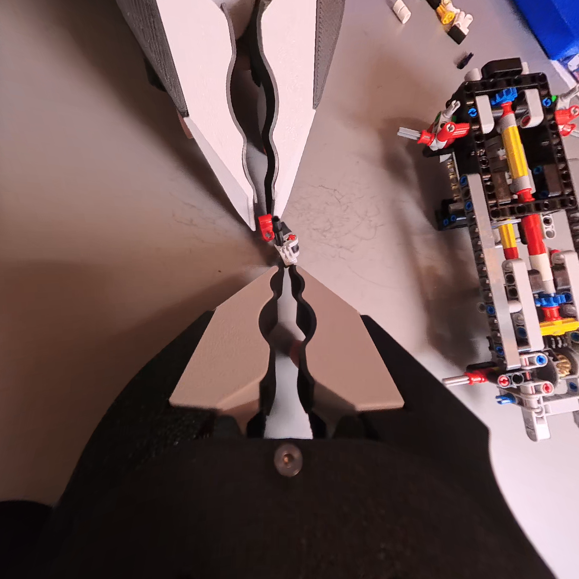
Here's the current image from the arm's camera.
Please compare the blue bin located at 561,34 and the spot at 91,309 and say which is nearer to the camera.
Answer: The spot at 91,309
Please compare the spot at 268,222 and the spot at 368,51 and say which is nearer to the camera.
Answer: The spot at 268,222
Please compare the black pin located at 277,227 and the spot at 563,65 and say which is nearer to the camera.
Answer: The black pin located at 277,227
Please compare the spot at 393,52 and the spot at 69,206 and say which is nearer to the camera.
Answer: The spot at 69,206
Say the depth of the spot at 243,106.
Answer: 17.4 centimeters
